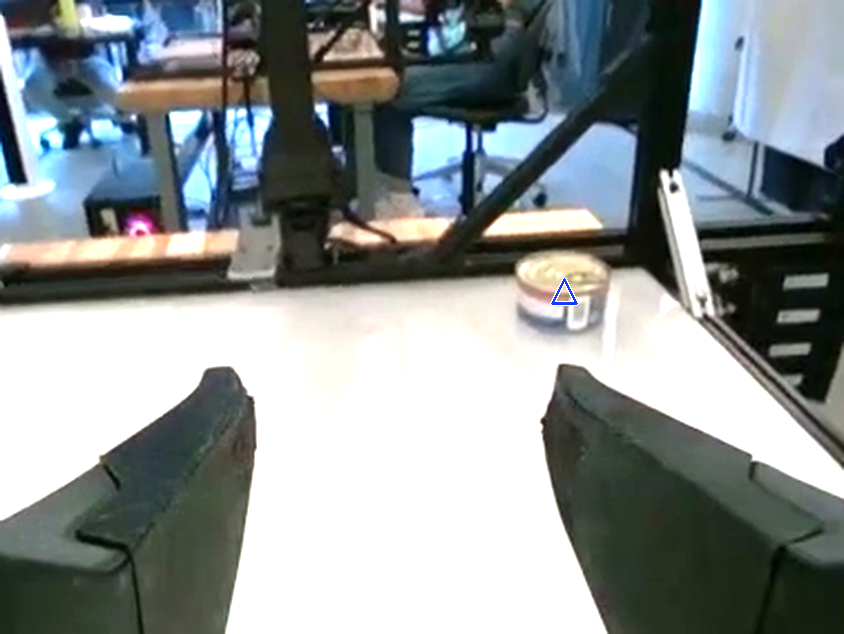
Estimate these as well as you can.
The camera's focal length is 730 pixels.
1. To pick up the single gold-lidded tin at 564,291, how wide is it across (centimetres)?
7.6 centimeters.
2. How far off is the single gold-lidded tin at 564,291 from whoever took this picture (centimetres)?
64.0 centimeters.
